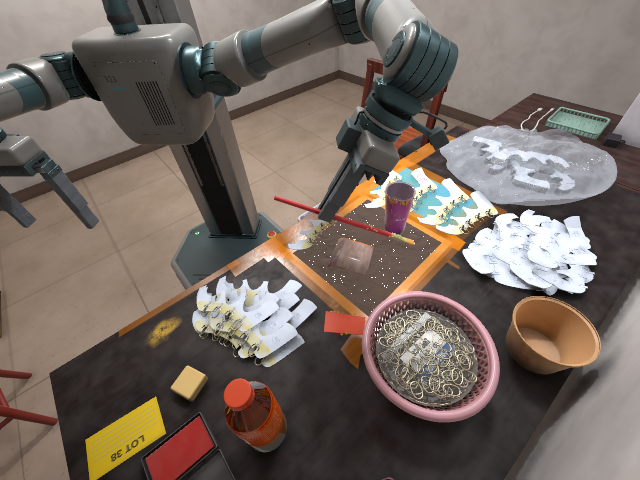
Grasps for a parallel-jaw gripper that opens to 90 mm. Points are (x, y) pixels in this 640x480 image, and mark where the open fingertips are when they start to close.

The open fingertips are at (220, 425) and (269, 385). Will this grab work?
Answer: Yes

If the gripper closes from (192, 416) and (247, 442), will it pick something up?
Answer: No

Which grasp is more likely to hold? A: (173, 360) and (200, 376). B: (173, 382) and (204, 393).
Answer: B

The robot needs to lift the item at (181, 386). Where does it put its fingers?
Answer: [[176, 377], [205, 391]]

